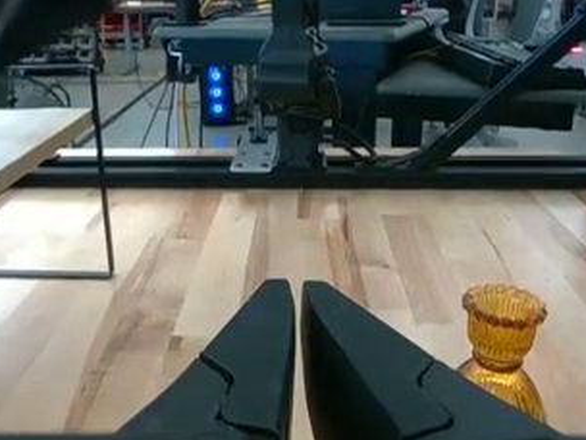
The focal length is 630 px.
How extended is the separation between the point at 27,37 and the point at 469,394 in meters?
0.319

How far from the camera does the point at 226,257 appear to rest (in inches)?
22.00

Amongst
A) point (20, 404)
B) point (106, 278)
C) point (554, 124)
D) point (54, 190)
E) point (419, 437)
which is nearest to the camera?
point (419, 437)

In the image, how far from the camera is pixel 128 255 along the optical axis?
0.553 metres

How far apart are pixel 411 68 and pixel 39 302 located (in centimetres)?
93.1

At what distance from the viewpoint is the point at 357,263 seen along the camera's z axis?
1.818ft

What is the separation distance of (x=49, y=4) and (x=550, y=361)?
38.0cm

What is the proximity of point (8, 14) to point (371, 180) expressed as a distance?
19.57 inches

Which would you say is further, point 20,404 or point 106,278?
point 106,278

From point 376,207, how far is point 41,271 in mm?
348

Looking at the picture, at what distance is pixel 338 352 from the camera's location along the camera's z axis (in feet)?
0.270

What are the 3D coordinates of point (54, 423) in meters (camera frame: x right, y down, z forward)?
(-0.138, 0.118, 0.353)

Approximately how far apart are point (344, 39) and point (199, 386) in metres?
1.104

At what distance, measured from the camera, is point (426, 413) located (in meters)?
0.064

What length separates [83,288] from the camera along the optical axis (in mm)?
497

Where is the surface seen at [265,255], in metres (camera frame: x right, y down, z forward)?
(-0.026, 0.032, 0.561)

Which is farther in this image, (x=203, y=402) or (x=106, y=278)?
(x=106, y=278)

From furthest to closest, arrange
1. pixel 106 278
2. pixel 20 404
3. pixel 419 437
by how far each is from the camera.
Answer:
1. pixel 106 278
2. pixel 20 404
3. pixel 419 437

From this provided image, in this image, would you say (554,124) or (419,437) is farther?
(554,124)

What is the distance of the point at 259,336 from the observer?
0.082m

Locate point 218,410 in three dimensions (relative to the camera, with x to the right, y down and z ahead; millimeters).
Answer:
(-8, 19, 63)

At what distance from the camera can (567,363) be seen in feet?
1.398

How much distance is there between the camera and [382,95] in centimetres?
108.1
